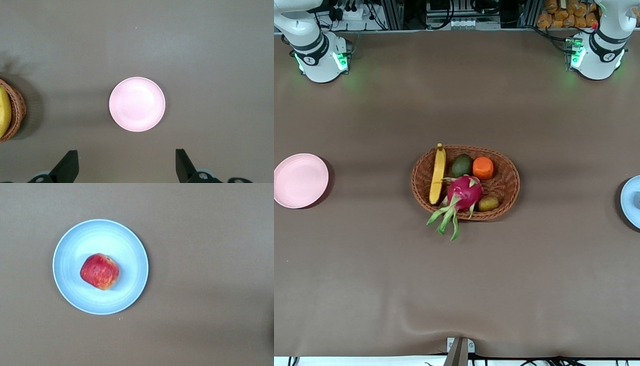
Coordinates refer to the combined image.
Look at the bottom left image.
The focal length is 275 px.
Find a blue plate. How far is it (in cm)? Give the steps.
Position in the image: (71, 289)
Opposite edges: (52, 267), (148, 267)
Size in the image = 148 - 52 = 96 px
Real size ~ 20.1 cm
Distance from the camera = focal length * real size / size in the image = 275 * 20.1 / 96 = 57.6 cm
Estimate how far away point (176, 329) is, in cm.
62.2
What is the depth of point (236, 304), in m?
0.616
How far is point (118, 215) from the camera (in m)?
0.577
